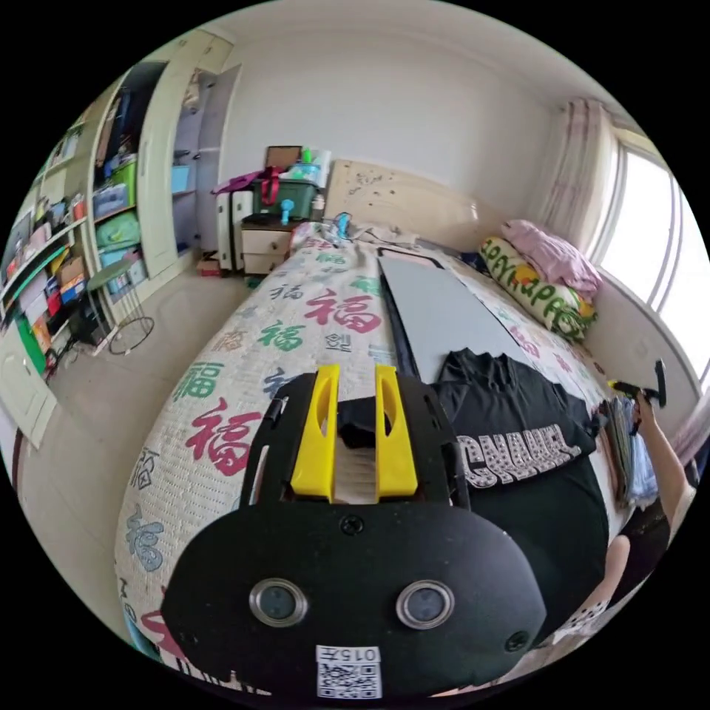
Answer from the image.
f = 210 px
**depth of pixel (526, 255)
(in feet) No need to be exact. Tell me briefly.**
Maybe 5ft.

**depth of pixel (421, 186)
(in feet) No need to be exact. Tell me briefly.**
Maybe 7ft.

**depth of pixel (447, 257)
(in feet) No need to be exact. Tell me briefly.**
Maybe 7ft.

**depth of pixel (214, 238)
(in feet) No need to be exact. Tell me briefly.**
Maybe 8ft.

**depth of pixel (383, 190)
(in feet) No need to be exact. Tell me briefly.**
Maybe 7ft.

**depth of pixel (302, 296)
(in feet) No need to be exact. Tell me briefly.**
Maybe 3ft.

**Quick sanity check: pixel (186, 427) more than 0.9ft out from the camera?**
yes

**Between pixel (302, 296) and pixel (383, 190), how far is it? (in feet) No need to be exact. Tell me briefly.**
About 8ft apart.

